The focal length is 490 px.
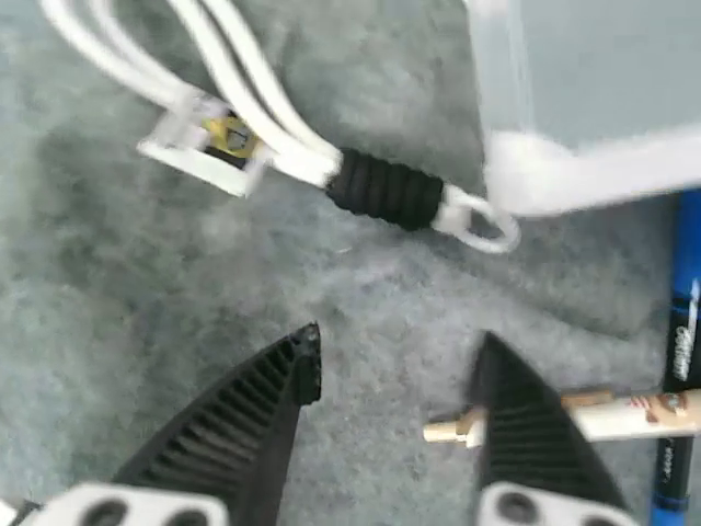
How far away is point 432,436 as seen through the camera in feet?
0.548

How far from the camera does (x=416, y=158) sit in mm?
147

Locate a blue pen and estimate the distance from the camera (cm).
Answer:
(678, 363), 14.3 cm

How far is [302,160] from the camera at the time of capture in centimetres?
14.3

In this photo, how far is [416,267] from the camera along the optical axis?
15.5 cm

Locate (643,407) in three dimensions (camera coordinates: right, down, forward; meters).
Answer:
(0.081, 0.041, 0.143)

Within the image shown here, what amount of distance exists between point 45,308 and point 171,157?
81 millimetres

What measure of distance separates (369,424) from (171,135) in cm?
11.4

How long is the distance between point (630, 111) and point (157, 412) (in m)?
0.184

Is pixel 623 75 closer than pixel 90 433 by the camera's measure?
Yes

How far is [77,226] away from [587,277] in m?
0.166

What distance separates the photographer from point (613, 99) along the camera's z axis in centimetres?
13.5

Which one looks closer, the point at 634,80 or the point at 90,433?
the point at 634,80

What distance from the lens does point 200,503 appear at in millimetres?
72

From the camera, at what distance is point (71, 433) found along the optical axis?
0.192m

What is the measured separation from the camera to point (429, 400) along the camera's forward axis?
0.167 metres

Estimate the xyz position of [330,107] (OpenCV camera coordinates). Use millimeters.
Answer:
(-9, -46, 146)

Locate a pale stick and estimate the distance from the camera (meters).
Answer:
(630, 411), 0.143 meters
